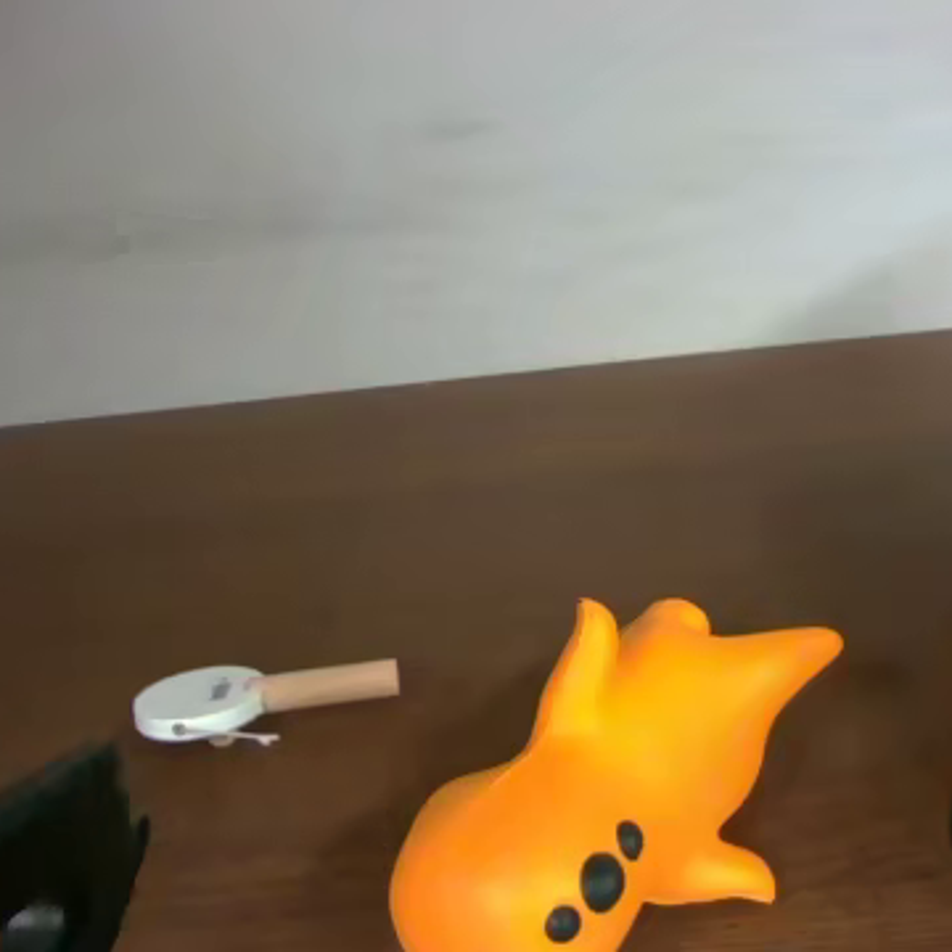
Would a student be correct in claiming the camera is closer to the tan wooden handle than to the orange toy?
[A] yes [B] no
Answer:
B
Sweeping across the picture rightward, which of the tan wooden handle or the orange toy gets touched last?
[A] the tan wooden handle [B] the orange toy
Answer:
B
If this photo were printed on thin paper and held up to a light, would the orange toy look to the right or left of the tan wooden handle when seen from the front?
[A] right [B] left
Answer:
A
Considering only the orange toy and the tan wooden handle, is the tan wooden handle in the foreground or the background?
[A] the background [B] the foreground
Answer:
A
